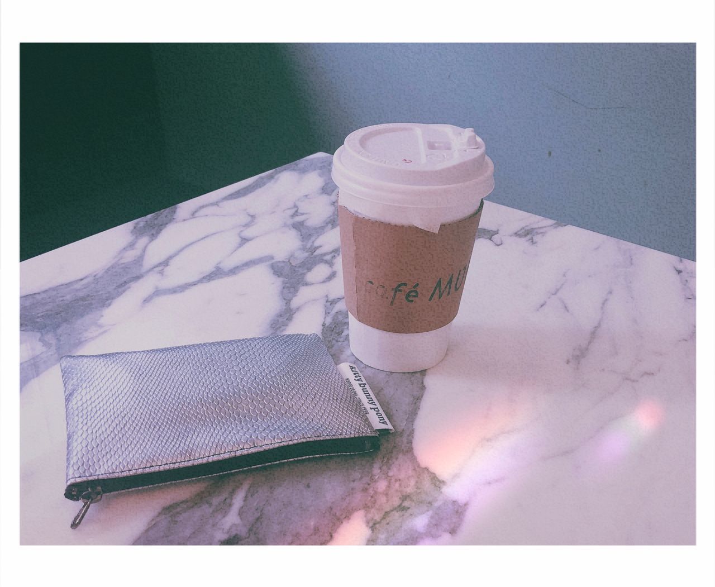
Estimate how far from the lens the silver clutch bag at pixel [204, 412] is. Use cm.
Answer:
40.8 centimetres
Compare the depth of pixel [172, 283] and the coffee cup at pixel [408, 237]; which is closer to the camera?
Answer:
The coffee cup at pixel [408, 237]
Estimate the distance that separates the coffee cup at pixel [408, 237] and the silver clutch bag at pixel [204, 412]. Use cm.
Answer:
14.4 centimetres
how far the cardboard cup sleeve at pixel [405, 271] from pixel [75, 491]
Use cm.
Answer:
20.6 centimetres
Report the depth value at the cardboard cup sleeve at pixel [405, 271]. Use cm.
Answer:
43.4 centimetres
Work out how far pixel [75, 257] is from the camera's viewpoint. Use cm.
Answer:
58.6 centimetres
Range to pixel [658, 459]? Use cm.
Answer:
42.1 centimetres
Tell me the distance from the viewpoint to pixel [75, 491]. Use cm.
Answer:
38.2 centimetres
